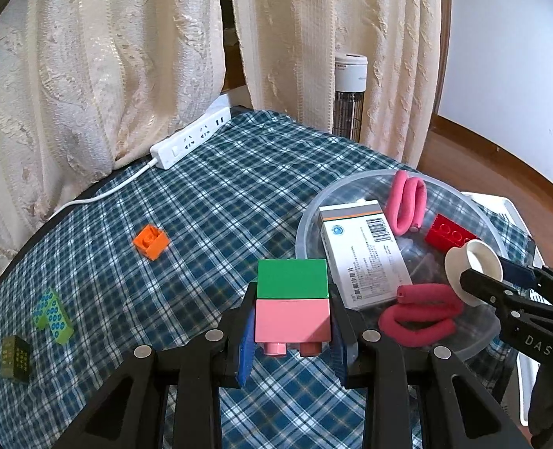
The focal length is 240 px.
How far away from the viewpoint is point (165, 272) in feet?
0.788

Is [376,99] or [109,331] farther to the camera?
[376,99]

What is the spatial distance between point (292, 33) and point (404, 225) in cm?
46.9

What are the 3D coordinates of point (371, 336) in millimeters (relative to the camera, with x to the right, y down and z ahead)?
(34, 40, 75)

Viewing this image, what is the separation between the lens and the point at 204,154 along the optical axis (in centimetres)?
39.6

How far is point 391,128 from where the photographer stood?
1076 millimetres

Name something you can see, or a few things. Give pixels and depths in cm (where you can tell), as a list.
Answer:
- white power strip (190, 143): 40.8 cm
- orange brick (151, 240): 24.8 cm
- green-blue dotted block (54, 315)
- dark olive block (15, 357)
- clear plastic bowl (310, 216)
- cup (472, 269): 13.8 cm

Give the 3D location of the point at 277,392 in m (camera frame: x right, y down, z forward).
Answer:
(-0.001, 0.127, 0.151)

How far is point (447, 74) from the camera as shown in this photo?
1532mm

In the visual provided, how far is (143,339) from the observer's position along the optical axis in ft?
0.615

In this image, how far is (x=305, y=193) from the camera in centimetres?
29.8

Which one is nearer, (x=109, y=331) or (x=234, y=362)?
(x=234, y=362)

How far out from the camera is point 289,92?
529 millimetres

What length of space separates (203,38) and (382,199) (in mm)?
365

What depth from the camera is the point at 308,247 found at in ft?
0.674

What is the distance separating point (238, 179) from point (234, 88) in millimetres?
332

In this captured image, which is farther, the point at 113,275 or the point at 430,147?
the point at 430,147

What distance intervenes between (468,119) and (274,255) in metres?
2.554
